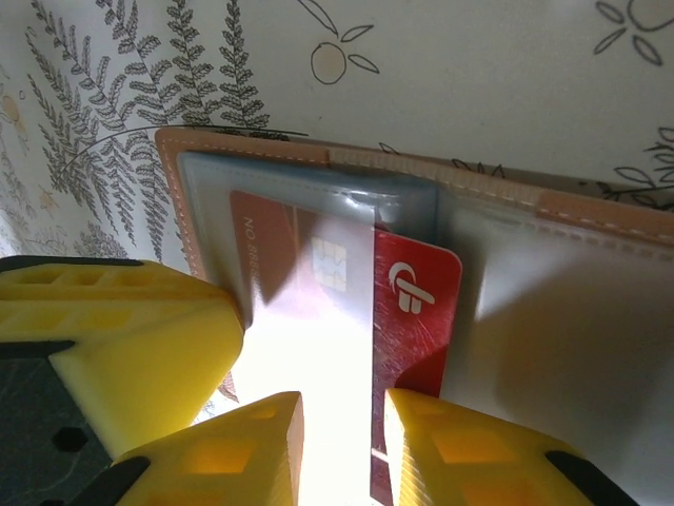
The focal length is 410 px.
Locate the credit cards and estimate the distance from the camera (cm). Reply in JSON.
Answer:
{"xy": [416, 317], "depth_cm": 8.0}

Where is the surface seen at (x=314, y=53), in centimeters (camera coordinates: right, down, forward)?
(-0.5, -4.0, 8.2)

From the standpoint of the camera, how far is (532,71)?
62 millimetres

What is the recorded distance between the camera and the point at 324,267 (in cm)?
8.7

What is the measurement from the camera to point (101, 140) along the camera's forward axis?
0.148m

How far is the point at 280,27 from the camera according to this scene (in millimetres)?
84

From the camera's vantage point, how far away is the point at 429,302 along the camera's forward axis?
0.077m

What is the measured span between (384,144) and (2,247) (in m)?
0.346

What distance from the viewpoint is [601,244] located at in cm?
6.4

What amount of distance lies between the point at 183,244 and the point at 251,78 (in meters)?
0.070

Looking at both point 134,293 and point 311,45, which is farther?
point 134,293

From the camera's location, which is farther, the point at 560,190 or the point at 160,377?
the point at 160,377

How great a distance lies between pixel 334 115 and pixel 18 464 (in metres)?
0.094

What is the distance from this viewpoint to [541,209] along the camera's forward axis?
0.067m

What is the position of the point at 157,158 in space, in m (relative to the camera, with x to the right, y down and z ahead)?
(-0.059, -0.030, 0.131)

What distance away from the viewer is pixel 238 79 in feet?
0.318

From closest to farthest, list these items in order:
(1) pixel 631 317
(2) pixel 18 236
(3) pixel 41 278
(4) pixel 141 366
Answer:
(1) pixel 631 317 < (4) pixel 141 366 < (3) pixel 41 278 < (2) pixel 18 236

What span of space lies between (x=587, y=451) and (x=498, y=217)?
0.167ft
